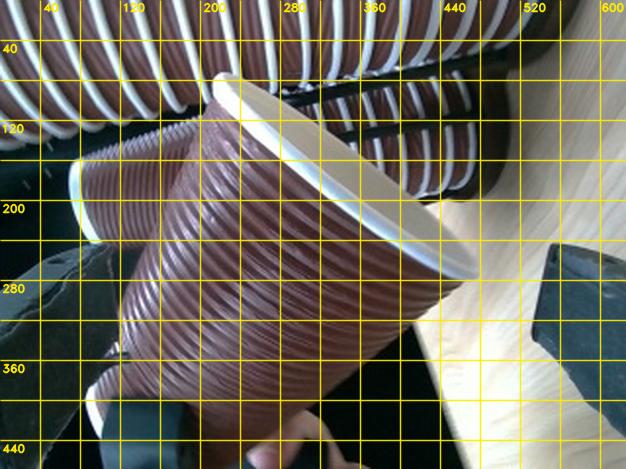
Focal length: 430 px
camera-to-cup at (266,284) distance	9.8 centimeters
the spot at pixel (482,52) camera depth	20.5 centimeters
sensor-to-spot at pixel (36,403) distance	6.2 centimeters
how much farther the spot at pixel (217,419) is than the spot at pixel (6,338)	6.7 centimeters
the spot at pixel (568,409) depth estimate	24.2 centimeters
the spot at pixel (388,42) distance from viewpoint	18.1 centimeters
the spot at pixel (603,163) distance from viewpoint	18.0 centimeters
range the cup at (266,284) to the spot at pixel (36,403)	5.0 centimeters
